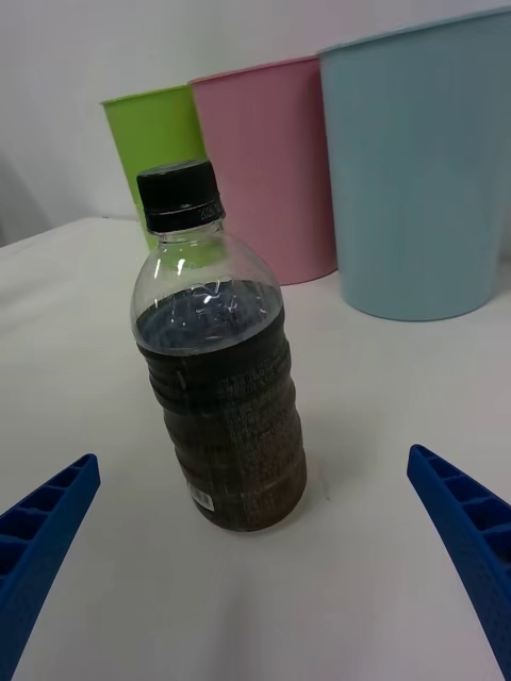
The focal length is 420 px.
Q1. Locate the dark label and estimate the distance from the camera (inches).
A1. x=228, y=447, 7.5 inches

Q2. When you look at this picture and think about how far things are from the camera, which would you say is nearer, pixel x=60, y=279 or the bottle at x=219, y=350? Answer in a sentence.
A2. The nearer one is the bottle at x=219, y=350.

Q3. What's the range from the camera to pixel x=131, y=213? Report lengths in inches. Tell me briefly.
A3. Looks like 34.6 inches.

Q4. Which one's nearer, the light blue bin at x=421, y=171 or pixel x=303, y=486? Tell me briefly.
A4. Pixel x=303, y=486, I think.

